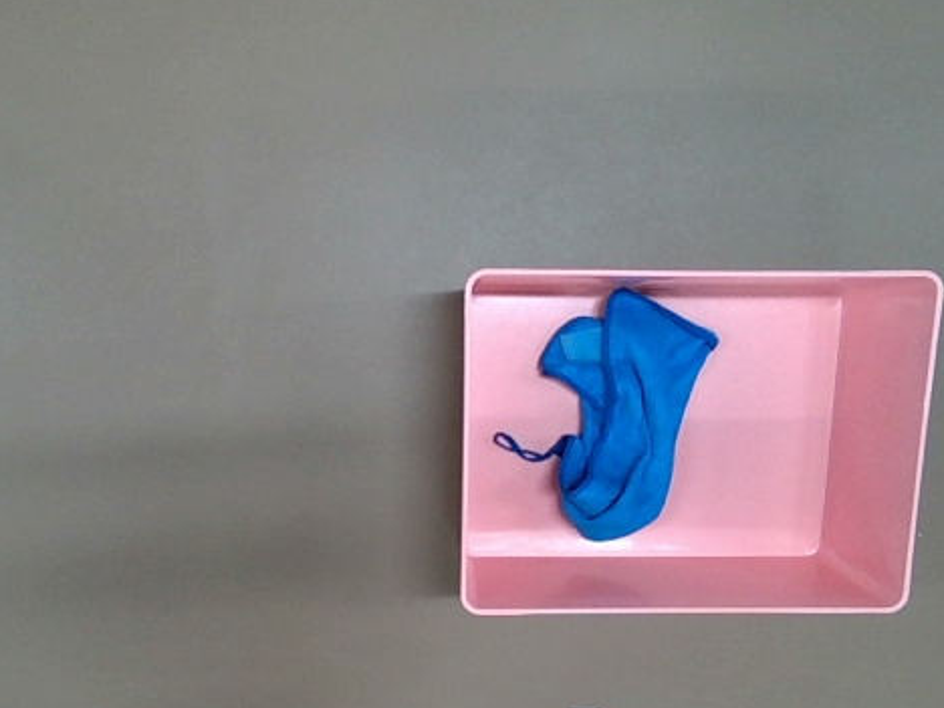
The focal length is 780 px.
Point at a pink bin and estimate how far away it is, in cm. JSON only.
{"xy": [789, 515], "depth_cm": 64.8}
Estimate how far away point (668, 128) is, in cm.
59.5
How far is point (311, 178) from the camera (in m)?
0.60
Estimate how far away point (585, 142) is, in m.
0.60
